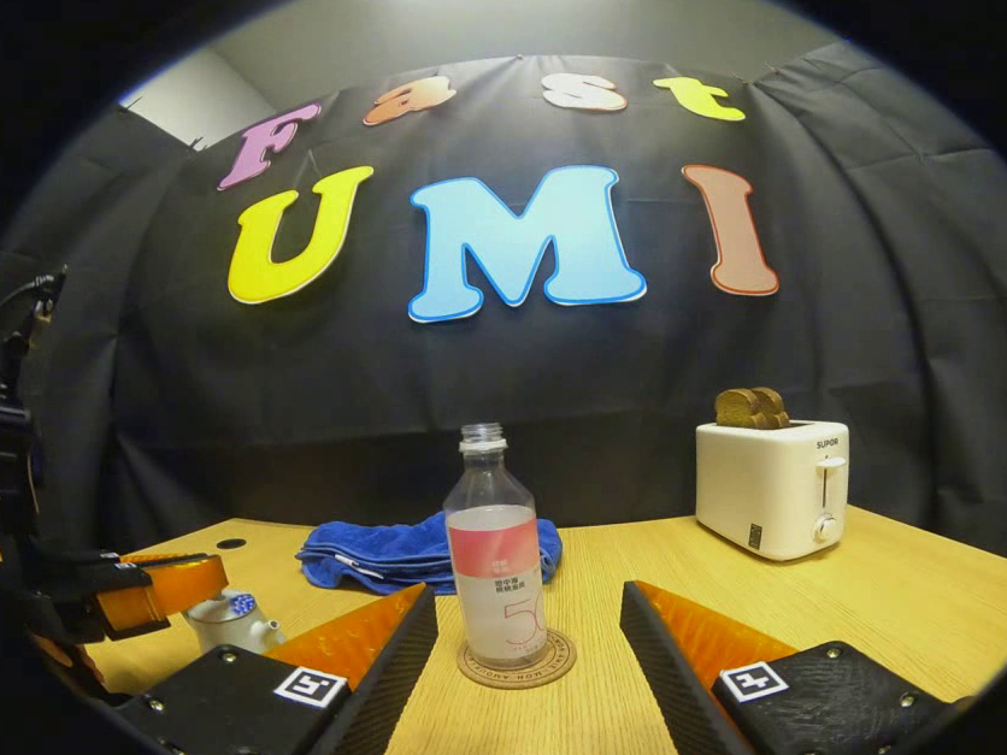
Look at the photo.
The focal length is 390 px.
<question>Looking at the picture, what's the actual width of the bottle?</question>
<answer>0.054 m</answer>
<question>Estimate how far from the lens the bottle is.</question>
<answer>0.224 m</answer>
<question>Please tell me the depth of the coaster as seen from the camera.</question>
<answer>0.242 m</answer>
